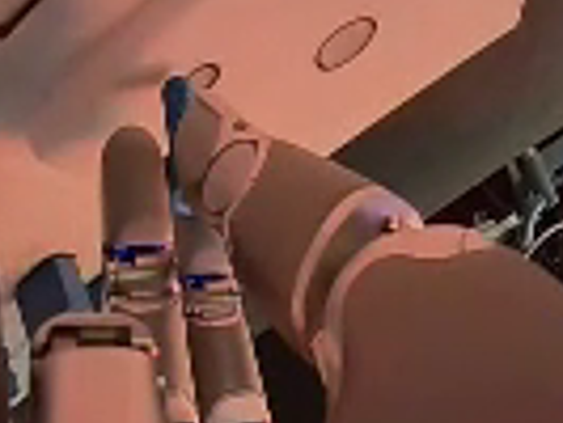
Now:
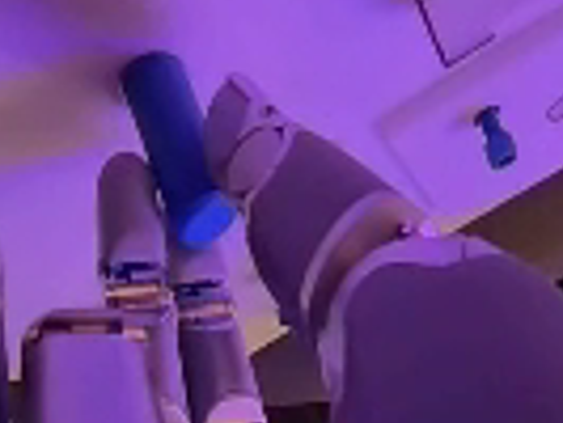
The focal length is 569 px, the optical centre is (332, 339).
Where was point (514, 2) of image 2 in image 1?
out of view
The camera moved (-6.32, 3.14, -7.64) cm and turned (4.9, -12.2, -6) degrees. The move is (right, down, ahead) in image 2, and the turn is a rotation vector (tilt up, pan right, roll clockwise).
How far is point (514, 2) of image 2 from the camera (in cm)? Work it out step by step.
In image 1: out of view, so can't triangulate
Depth by eye ≈ 15.2 cm
